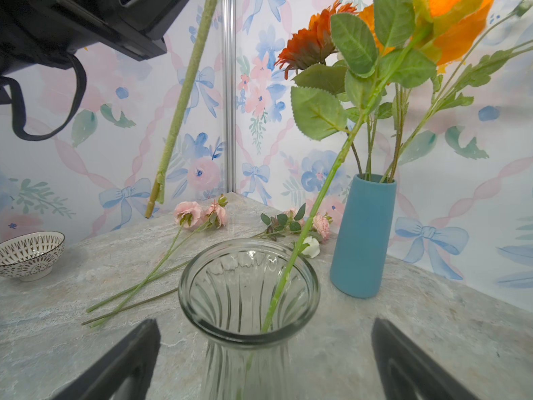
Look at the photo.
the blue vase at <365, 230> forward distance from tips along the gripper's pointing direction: 27.5 cm
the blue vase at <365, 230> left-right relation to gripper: Right
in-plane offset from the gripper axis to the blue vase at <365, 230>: Right 18.0 cm and down 13.6 cm
